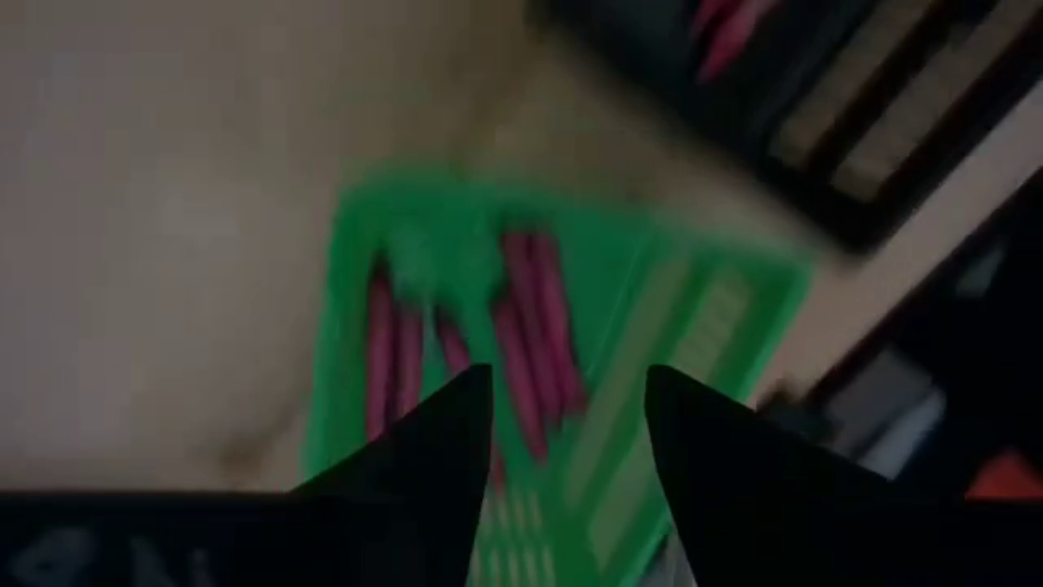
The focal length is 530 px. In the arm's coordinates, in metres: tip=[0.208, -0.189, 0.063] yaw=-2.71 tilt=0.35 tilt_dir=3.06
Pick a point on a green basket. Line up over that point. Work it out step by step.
Green basket: pixel (682, 299)
Going straight down, the gripper lands at: (491, 255)
Gap right in the picture ≈ 0.055 m
Gap up in the picture ≈ -0.011 m
Picture right, in the arm's axes = (cos(yaw), sin(yaw)) = (cos(-2.71), sin(-2.71)) = (-0.908, -0.418)
Picture up, in the arm's axes = (-sin(yaw), cos(yaw)) = (0.418, -0.908)
Move = gap right * picture right + gap up * picture up = 0.055 * (-0.908, -0.418) + (-0.011) * (0.418, -0.908) = (-0.055, -0.013) m
Target = tip + move = (0.208, -0.189) + (-0.055, -0.013) = (0.153, -0.202) m
Length of the move = sqrt((-0.055)^2 + (-0.013)^2) = 0.057 m
Already lined up (within 0.02 m)? 0.057 >= 0.02, so no
